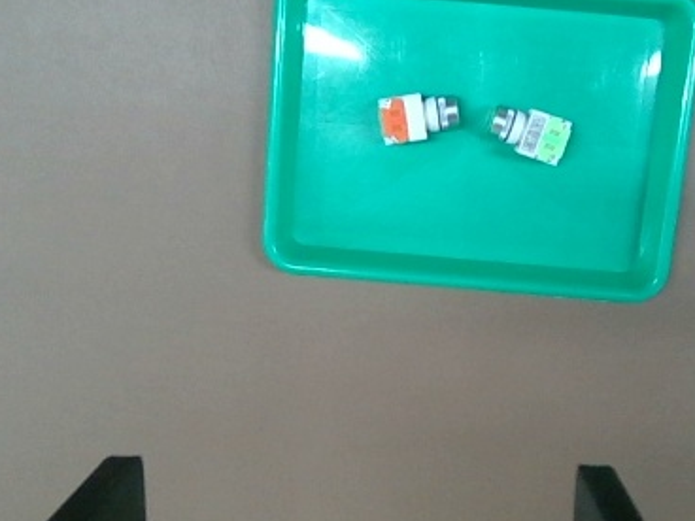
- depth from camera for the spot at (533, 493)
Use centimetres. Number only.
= 66.9
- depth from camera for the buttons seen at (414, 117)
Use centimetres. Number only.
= 57.5
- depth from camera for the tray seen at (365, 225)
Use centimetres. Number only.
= 63.0
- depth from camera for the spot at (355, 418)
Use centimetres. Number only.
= 66.9
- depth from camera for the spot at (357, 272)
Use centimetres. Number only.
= 61.7
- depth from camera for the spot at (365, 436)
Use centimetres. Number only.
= 67.1
